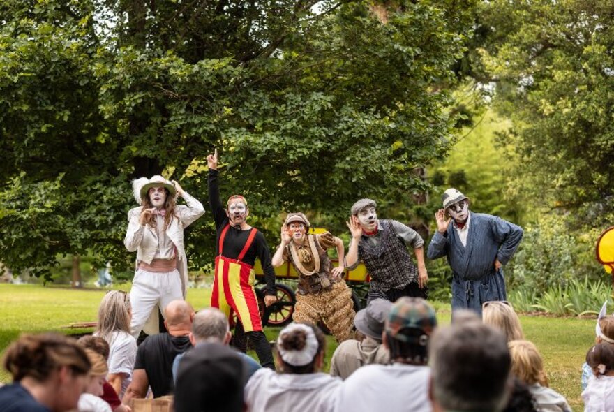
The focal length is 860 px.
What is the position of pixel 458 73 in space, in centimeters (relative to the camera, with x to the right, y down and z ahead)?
(337, -295, 1909)

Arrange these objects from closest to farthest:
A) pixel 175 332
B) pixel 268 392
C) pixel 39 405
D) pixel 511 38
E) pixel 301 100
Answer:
pixel 39 405, pixel 268 392, pixel 175 332, pixel 301 100, pixel 511 38

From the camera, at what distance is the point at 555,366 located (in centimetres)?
1052

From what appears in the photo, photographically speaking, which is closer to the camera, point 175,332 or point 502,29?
point 175,332

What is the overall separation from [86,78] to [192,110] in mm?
1364

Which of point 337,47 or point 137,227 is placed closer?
point 137,227

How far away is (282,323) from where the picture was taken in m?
12.8

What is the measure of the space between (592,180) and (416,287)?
1092 centimetres

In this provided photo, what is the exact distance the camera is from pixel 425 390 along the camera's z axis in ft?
11.1

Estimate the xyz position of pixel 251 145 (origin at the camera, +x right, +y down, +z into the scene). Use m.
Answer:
(-0.65, -0.70, 9.96)

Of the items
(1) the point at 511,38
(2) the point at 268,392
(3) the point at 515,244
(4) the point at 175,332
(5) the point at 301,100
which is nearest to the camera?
(2) the point at 268,392

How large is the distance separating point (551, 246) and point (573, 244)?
0.57m

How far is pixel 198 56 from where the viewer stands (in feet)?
39.5

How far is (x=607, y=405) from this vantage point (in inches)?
197

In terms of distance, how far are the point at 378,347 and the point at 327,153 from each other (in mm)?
6203

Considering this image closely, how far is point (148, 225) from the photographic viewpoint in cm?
807

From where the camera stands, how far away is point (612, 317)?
595cm

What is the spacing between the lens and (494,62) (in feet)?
60.2

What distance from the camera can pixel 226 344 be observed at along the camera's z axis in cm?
455

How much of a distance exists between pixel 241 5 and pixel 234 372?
31.1 feet

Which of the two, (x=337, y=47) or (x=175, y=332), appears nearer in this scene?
(x=175, y=332)

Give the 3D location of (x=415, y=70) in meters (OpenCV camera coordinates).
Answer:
(1.42, -1.78, 11.20)

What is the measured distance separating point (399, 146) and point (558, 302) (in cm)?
987
